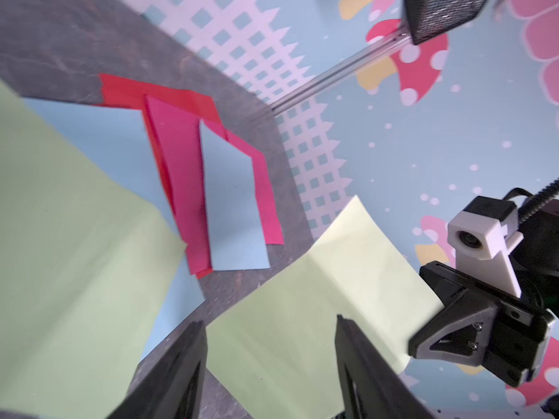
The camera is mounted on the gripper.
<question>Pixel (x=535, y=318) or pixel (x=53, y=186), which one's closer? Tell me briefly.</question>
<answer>It looks like pixel (x=53, y=186) is nearer.</answer>
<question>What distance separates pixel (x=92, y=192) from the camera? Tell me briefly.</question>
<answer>The camera is 18.9 cm from pixel (x=92, y=192).</answer>
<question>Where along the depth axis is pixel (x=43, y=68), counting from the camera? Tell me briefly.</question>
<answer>I'd estimate 18.2 cm.</answer>
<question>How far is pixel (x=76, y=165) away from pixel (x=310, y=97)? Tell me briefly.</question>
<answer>Roughly 72.2 cm.</answer>
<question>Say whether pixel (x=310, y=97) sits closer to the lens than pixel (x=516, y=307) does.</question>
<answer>No</answer>
